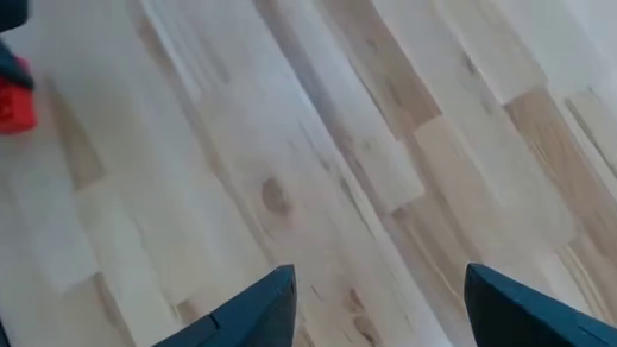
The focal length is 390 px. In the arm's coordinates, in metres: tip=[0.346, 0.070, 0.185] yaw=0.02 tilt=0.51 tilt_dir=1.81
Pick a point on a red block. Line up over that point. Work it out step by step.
Red block: at (4, 99)
Spot straight below the gripper: (392, 273)
Gap right in the picture ≈ -0.317 m
Gap up in the picture ≈ 0.141 m
Picture right, in the arm's axes = (cos(yaw), sin(yaw)) = (cos(0.02), sin(0.02)) = (1.000, 0.020)
Picture up, in the arm's axes = (-sin(yaw), cos(yaw)) = (-0.020, 1.000)
Move = gap right × picture right + gap up × picture up = -0.317 × (1.000, 0.020) + 0.141 × (-0.020, 1.000) = (-0.320, 0.135) m
New position = tip + move = (0.346, 0.070) + (-0.320, 0.135) = (0.026, 0.205) m
Distance to move = √((-0.320)² + 0.135²) = 0.347 m
Lined up before the move (within 0.02 m)? 0.347 ≥ 0.02, so no
